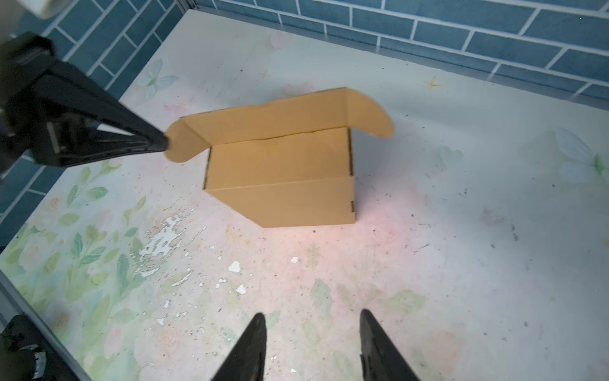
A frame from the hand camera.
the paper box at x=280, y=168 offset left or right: left 2.6 centimeters
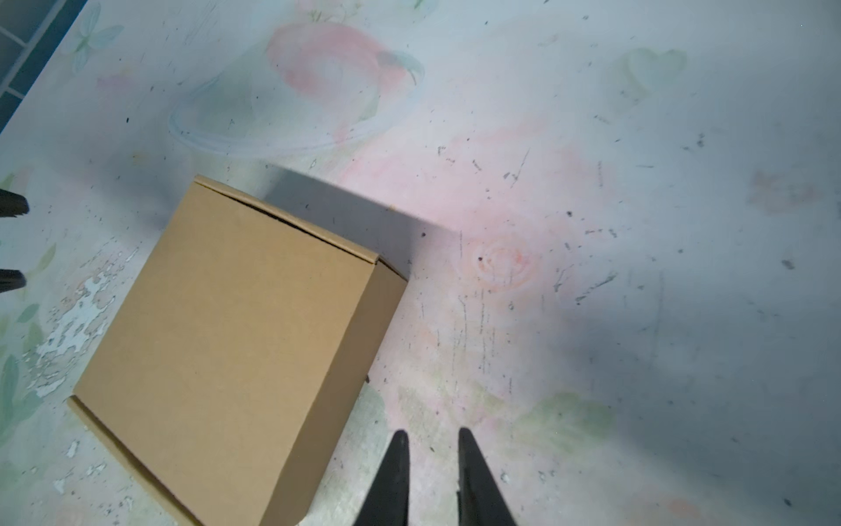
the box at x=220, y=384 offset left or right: left 11.0 centimeters
